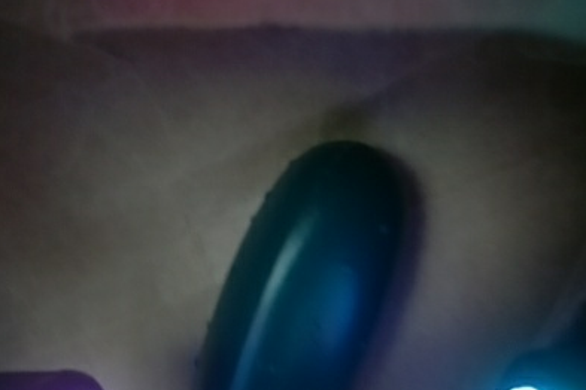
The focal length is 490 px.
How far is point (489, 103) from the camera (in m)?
0.08
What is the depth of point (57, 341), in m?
0.10
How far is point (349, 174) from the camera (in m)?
0.07
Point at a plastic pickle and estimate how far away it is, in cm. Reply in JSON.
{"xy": [295, 340], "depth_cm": 6.7}
